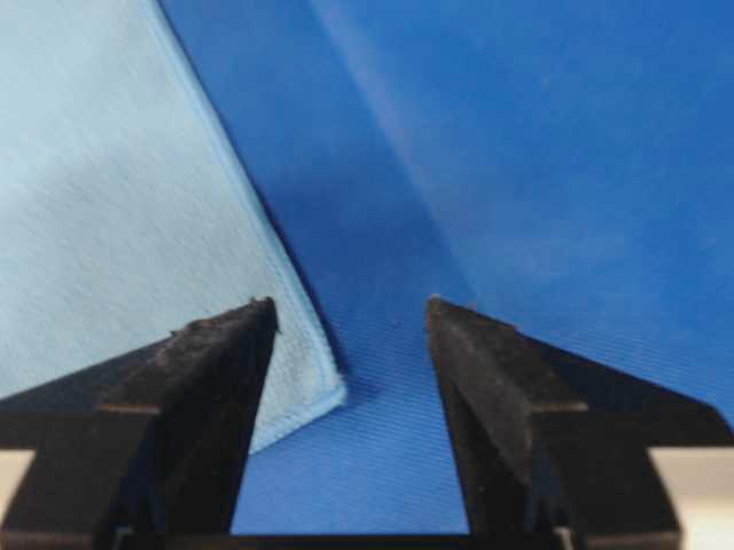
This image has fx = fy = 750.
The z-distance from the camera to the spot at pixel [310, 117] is 24.3 centimetres.
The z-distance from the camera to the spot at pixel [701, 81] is 24.9 centimetres.
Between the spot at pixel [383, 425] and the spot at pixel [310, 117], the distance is 10.2 centimetres.
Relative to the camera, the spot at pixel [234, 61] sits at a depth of 24.6 centimetres.
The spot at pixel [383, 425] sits 22.4 centimetres from the camera.
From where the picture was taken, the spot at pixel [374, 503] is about 21.9 centimetres away.
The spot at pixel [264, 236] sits 23.3 centimetres from the camera.
